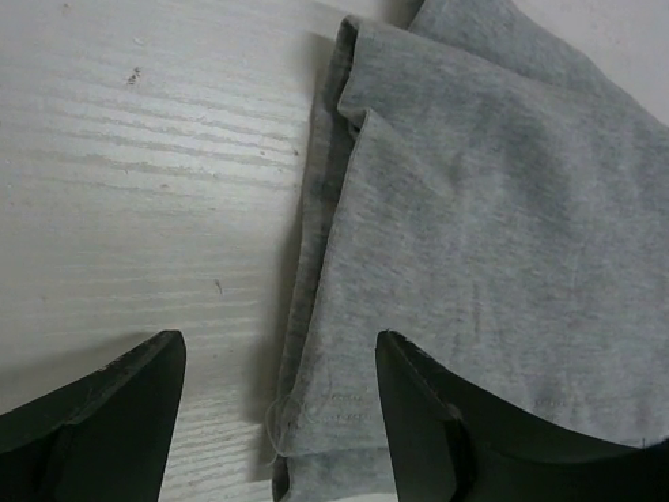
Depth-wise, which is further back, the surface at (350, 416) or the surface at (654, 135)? the surface at (654, 135)
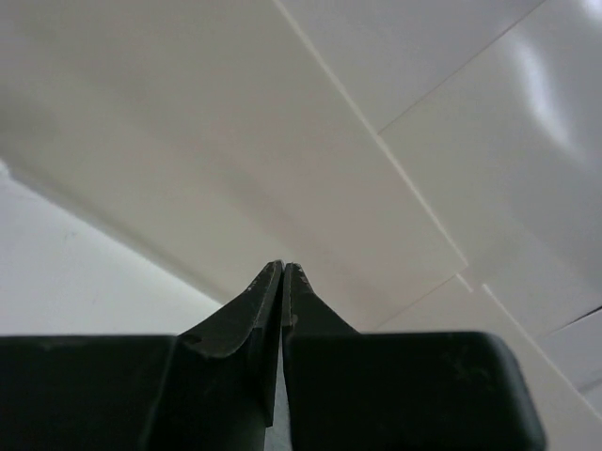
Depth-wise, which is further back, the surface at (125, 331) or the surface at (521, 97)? the surface at (521, 97)
